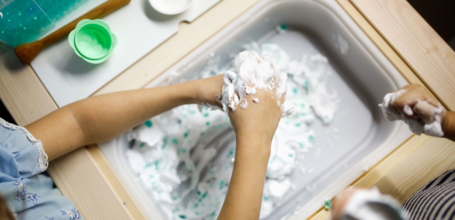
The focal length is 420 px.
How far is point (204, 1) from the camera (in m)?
0.636
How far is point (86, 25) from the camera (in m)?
0.607
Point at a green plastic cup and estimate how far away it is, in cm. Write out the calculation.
Location: (92, 41)
Opposite edges: (74, 29), (112, 53)
Size in pixels = sqrt((112 - 74)^2 + (53 - 29)^2) = 45 px
True size: about 6.5 cm
Distance = focal length * true size / size in pixels = 420 * 6.5 / 45 = 60.7 cm
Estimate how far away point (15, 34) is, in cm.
60.5
